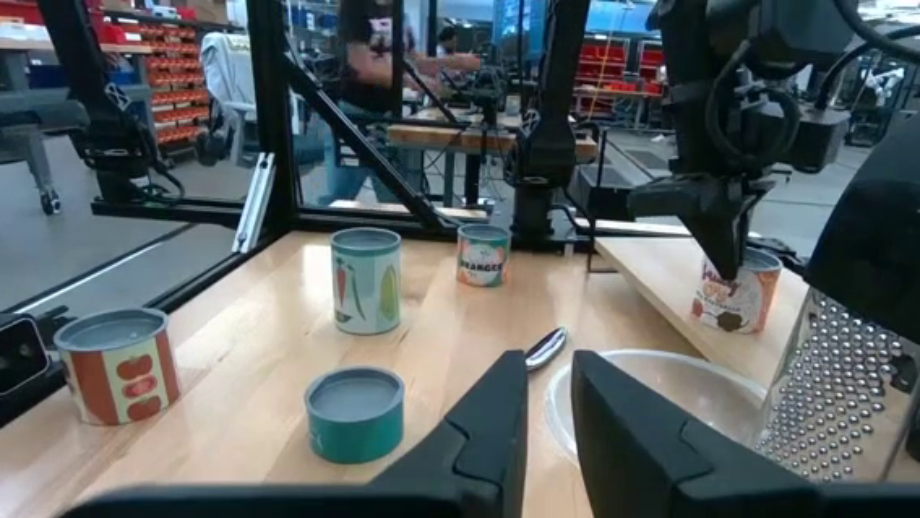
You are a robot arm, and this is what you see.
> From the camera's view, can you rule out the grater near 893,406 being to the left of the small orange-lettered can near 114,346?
Yes.
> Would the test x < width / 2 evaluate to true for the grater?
No.
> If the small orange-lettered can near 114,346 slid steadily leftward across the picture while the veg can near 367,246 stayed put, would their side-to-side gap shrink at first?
No.
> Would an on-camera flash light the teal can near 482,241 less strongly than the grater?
Yes.
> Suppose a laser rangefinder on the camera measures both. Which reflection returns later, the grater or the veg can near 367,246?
The veg can.
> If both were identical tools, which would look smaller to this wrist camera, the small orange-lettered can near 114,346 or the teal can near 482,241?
The teal can.
